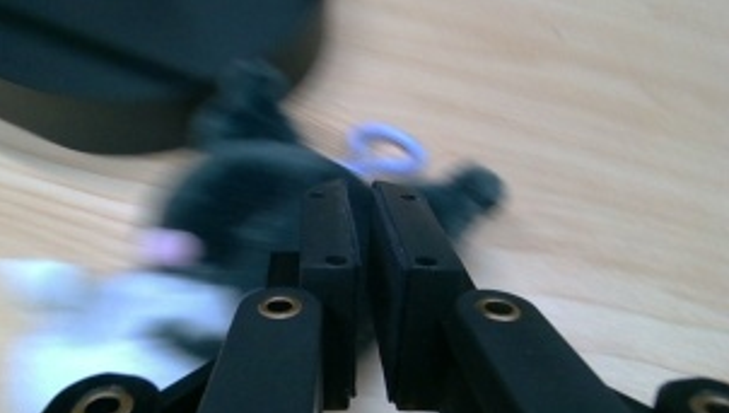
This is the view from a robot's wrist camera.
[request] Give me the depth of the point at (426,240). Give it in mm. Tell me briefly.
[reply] Approximately 86 mm.
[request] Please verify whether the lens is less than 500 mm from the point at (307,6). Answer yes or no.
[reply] Yes
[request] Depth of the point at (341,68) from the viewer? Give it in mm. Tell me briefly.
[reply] Somewhere near 233 mm.
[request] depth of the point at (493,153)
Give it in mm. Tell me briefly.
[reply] Roughly 206 mm.
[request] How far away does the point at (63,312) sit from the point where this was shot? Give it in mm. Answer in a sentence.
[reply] The depth is 157 mm.
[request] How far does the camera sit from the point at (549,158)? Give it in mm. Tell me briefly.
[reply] Maybe 205 mm.
